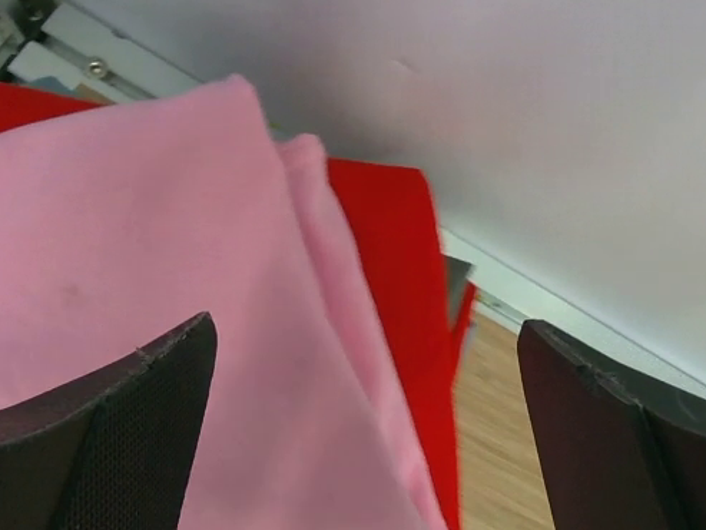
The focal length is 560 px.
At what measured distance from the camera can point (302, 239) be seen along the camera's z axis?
207 millimetres

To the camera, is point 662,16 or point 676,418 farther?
point 662,16

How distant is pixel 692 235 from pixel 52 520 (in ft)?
0.75

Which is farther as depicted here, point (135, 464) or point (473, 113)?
point (473, 113)

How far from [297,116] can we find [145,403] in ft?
0.76

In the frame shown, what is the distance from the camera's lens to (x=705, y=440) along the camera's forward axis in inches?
2.72

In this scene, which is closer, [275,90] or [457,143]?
[457,143]

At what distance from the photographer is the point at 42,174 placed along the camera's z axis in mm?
189

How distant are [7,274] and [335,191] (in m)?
0.12

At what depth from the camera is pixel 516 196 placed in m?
0.27

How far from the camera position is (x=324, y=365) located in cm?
18.8

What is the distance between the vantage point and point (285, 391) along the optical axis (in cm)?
18.7

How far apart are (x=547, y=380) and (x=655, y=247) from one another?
14.6cm

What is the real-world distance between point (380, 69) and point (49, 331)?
15.6 centimetres

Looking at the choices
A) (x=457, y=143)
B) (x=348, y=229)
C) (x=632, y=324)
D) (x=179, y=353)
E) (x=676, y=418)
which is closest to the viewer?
(x=676, y=418)

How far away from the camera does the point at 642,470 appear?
82 millimetres

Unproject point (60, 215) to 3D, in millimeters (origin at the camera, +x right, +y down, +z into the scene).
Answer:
(-96, -16, 189)

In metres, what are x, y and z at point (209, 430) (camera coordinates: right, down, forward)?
(-0.046, 0.054, 0.186)

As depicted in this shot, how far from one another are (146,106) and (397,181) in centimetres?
11.2

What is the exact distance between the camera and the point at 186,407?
129 mm

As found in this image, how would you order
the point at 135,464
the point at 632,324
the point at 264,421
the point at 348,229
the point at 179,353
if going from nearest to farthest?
the point at 135,464 → the point at 179,353 → the point at 264,421 → the point at 348,229 → the point at 632,324

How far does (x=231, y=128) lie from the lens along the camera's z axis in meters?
0.21

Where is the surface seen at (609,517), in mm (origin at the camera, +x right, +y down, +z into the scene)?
(44, 44, 94)
